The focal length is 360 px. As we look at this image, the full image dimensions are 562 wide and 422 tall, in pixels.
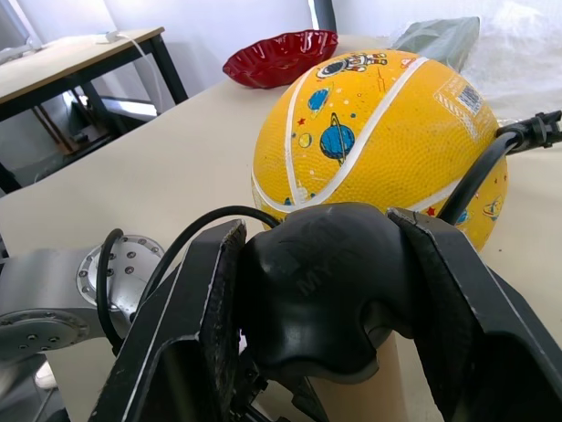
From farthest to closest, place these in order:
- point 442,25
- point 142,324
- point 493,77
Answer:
1. point 442,25
2. point 493,77
3. point 142,324

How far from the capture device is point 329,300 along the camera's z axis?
69 millimetres

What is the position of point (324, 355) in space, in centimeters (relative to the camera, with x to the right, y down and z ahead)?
(0.8, 2.6, 6.5)

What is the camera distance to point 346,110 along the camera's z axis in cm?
21.1

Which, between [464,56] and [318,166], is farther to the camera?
[464,56]

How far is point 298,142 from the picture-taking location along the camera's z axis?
22.0 centimetres

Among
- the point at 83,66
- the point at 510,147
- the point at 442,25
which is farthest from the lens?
the point at 83,66

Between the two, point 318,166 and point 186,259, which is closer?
point 186,259

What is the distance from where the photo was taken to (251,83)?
0.727 metres

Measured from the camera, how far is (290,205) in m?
0.223

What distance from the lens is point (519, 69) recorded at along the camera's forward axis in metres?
0.441

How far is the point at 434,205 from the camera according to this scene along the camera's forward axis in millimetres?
207

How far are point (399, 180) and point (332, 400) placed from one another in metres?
0.146

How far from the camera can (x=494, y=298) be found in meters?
0.060

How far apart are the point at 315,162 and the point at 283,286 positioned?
0.489 feet

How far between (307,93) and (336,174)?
61 millimetres

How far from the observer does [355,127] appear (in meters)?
0.206

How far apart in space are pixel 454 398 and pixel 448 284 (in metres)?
0.020

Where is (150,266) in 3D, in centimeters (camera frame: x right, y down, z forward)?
(-8.9, 3.7, 24.2)

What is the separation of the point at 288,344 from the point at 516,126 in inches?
8.30

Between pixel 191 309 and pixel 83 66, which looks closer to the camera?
pixel 191 309

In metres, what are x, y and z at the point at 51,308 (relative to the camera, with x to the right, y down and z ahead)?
(-0.146, 0.062, 0.226)

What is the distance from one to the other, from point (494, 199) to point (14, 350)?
33.2 centimetres
